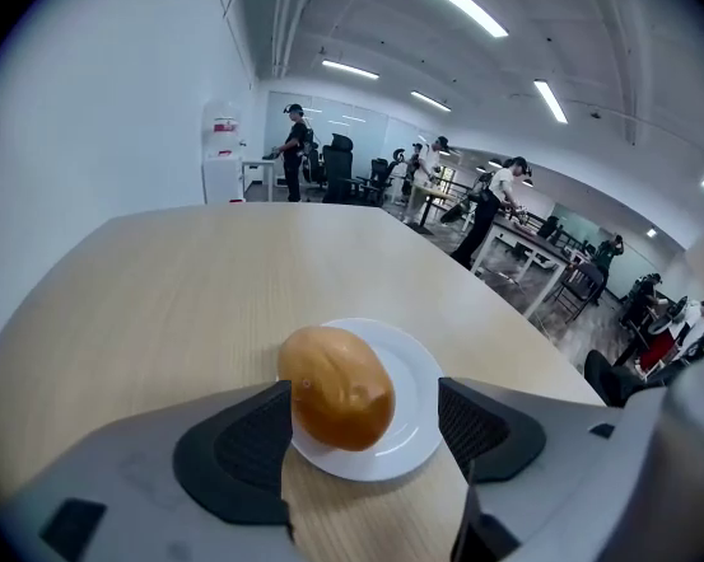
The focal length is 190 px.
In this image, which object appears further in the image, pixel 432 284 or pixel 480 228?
pixel 480 228

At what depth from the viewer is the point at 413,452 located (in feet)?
0.369

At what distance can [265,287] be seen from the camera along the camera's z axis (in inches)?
9.82

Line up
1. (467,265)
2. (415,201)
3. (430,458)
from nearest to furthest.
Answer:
(430,458) → (467,265) → (415,201)

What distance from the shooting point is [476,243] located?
182.3cm

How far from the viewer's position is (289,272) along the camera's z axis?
287mm

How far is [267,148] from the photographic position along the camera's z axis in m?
3.691

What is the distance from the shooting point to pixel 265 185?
161.06 inches

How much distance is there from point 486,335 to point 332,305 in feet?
0.739

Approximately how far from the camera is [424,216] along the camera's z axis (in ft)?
9.623

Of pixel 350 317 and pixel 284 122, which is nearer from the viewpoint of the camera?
pixel 350 317

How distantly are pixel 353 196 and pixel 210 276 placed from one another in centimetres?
219.9

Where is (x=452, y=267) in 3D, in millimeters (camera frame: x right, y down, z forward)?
(225, -31, 398)

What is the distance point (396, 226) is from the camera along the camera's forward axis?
0.568 meters

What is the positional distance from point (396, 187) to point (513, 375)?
5.076 meters

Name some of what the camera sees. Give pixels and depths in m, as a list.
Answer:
- small white plate (410, 396): 0.155 m

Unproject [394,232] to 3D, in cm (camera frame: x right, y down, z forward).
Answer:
(11.7, -13.9, 52.4)

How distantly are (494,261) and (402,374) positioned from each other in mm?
3358
